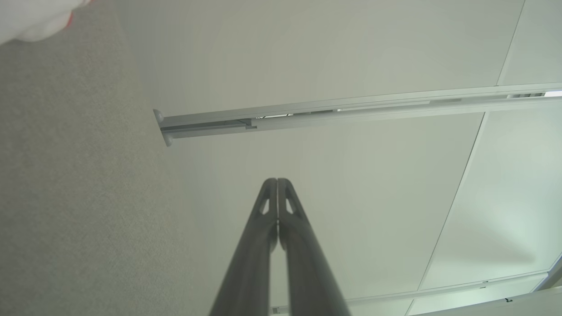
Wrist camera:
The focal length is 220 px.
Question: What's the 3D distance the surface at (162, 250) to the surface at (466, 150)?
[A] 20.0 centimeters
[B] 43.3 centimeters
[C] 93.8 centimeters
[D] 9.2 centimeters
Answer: [C]

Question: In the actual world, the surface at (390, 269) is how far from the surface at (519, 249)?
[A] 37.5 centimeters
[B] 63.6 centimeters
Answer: [B]

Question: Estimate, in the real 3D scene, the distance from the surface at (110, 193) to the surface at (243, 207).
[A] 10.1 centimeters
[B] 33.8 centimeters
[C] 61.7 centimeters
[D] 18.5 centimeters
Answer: [C]

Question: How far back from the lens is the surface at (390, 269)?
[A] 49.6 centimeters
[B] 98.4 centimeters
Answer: [B]

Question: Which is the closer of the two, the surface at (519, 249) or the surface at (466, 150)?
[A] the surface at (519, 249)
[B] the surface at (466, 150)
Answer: [B]

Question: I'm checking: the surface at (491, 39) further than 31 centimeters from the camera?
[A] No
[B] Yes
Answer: [B]

